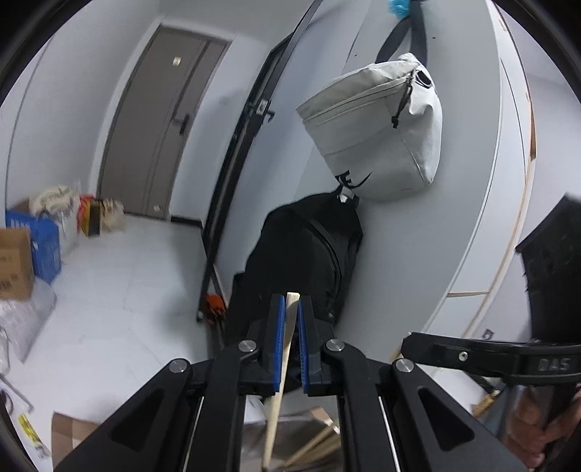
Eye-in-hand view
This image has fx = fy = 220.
Question: Is the grey door at [159, 123] in front of the grey bag at [377, 127], as seen from the camera? Yes or no?
Answer: no

Question: Tell me how far into the scene the black backpack at [309, 261] sits, measured from the camera. I need it in mm.
Answer: 353

Question: what is distance of the spot at pixel [297, 81] to the camera
I need it in mm.
Answer: 837

